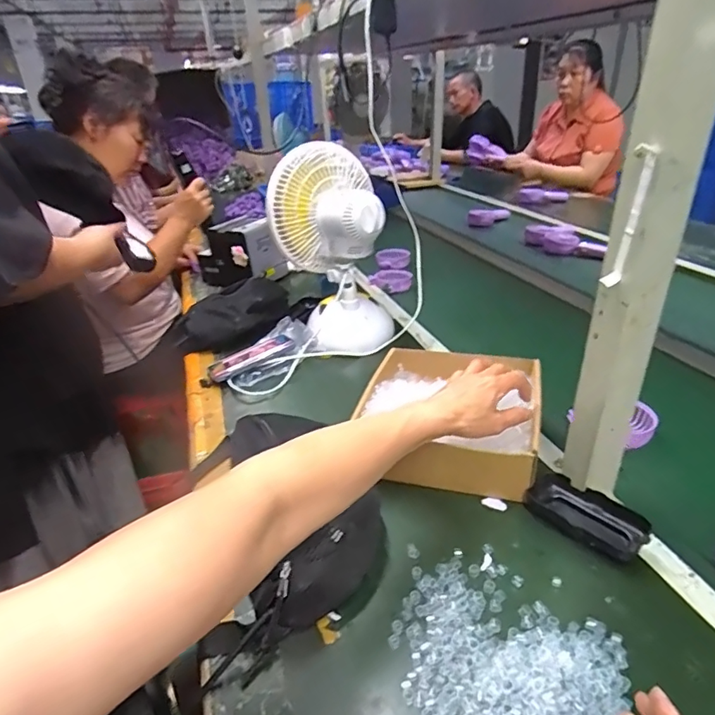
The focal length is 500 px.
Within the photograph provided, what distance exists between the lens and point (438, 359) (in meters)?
0.706

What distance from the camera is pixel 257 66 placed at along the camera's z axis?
88.24 inches

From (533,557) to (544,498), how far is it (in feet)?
0.236

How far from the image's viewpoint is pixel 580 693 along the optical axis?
36.0 cm

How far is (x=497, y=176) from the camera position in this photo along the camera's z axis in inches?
99.86

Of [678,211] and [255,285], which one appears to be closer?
[678,211]

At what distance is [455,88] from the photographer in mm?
2601

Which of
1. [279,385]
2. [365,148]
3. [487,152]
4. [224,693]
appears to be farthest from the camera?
[365,148]

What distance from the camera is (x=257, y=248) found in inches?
44.35

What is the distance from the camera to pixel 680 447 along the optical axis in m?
0.660

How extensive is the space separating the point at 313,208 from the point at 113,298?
1.731 feet

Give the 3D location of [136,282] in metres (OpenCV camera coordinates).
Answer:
(-0.468, -0.159, 1.057)

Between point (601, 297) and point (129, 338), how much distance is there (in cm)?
104.3

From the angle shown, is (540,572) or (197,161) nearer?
(540,572)

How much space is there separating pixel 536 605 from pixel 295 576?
0.683ft

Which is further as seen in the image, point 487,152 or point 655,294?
point 487,152

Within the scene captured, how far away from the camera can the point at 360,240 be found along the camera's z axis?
803 mm

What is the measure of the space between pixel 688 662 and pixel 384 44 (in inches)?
35.96

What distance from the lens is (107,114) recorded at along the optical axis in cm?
112.9

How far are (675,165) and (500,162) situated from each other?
1980 millimetres

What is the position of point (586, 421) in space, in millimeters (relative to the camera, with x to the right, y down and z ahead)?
(234, 65, 510)

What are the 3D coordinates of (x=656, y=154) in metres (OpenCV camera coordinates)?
(0.233, -0.158, 0.389)

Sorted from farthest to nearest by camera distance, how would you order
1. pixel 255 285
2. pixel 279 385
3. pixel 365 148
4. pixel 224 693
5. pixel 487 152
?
pixel 365 148, pixel 487 152, pixel 255 285, pixel 279 385, pixel 224 693
